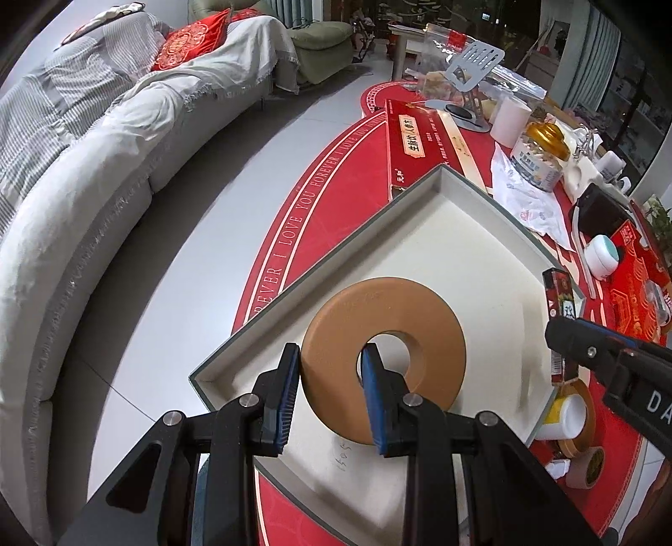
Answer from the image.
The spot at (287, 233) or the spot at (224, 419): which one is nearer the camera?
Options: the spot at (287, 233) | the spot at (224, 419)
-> the spot at (224, 419)
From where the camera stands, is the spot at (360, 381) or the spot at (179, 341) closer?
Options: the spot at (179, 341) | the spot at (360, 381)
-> the spot at (360, 381)
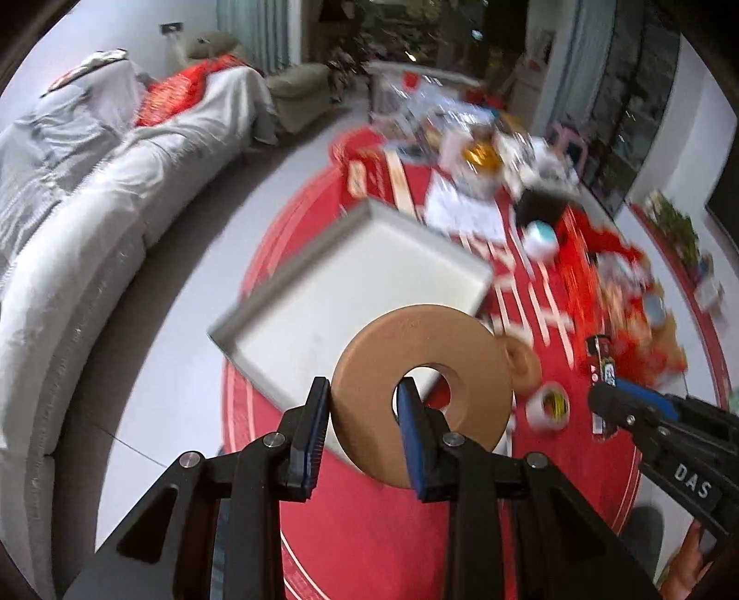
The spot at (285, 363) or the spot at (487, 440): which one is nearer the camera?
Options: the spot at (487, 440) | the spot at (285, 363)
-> the spot at (487, 440)
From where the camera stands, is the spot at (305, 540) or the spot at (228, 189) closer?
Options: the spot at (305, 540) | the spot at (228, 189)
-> the spot at (305, 540)
